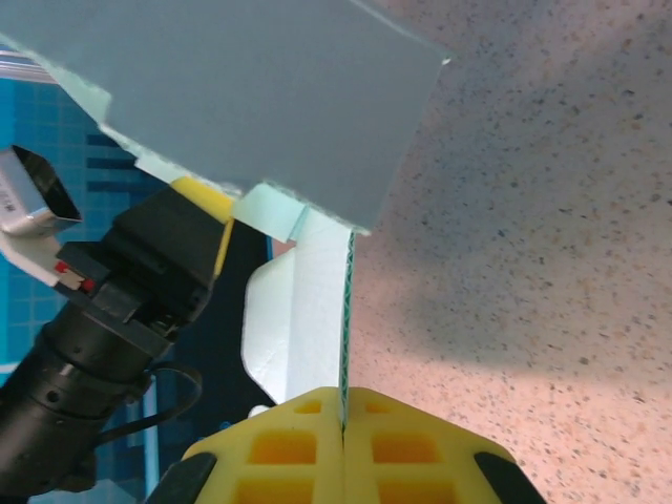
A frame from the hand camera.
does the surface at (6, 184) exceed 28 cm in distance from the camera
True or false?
false

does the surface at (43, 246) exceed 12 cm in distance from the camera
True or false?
true

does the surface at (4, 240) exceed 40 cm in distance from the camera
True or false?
false

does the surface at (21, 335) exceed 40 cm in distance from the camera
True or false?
true

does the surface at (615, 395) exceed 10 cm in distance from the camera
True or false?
true

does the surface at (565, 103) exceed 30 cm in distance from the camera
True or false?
false

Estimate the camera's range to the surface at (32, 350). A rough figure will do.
22 cm

